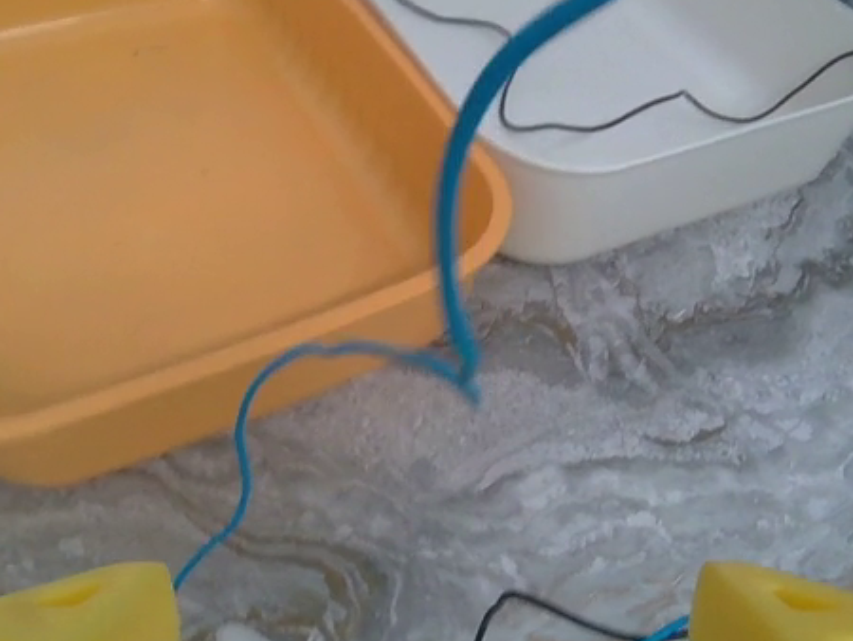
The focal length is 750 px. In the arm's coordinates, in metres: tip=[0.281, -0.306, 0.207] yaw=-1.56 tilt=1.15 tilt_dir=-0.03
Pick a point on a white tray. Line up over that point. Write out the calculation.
White tray: pixel (717, 184)
Where the gripper would land: below the picture
Error right in the picture ≈ 0.159 m
Error up in the picture ≈ 0.263 m
Picture right, in the arm's axes = (cos(yaw), sin(yaw)) = (cos(-1.56), sin(-1.56)) = (0.011, -1.000)
Picture up, in the arm's axes = (-sin(yaw), cos(yaw)) = (1.000, 0.011)
Move = error right × picture right + error up × picture up = 0.159 × (0.011, -1.000) + 0.263 × (1.000, 0.011) = (0.265, -0.156) m
Target = tip + move = (0.281, -0.306) + (0.265, -0.156) = (0.546, -0.462) m
Length of the move = √(0.265² + (-0.156)²) = 0.308 m
Lined up already (within 0.02 m)? 0.308 ≥ 0.02, so no
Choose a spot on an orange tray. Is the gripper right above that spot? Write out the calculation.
Orange tray: pixel (150, 152)
Where the gripper would land: below the picture
Error right in the picture ≈ -0.139 m
Error up in the picture ≈ 0.301 m
Picture right, in the arm's axes = (cos(yaw), sin(yaw)) = (cos(-1.56), sin(-1.56)) = (0.011, -1.000)
Picture up, in the arm's axes = (-sin(yaw), cos(yaw)) = (1.000, 0.011)
Move = error right × picture right + error up × picture up = -0.139 × (0.011, -1.000) + 0.301 × (1.000, 0.011) = (0.299, 0.142) m
Target = tip + move = (0.281, -0.306) + (0.299, 0.142) = (0.580, -0.164) m
Length of the move = √(0.299² + 0.142²) = 0.331 m
Lined up (within 0.02 m)? 0.331 ≥ 0.02, so no
